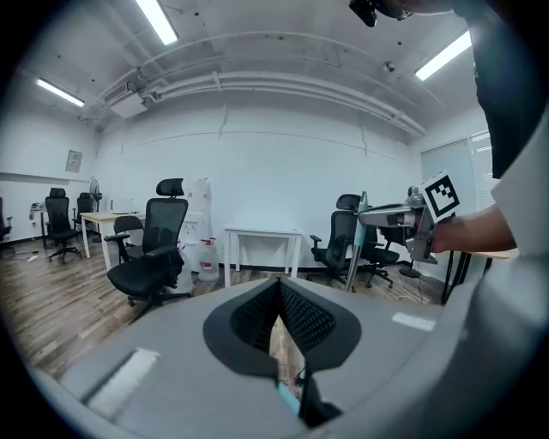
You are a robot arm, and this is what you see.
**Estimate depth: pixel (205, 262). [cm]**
About 143.3 cm.

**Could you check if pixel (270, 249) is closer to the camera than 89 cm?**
Nope

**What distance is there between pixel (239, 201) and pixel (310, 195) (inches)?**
Around 39.3 in.

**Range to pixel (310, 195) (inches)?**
Roughly 70.7 in.

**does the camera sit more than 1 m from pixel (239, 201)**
Yep

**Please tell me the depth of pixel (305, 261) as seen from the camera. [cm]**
About 186.0 cm.

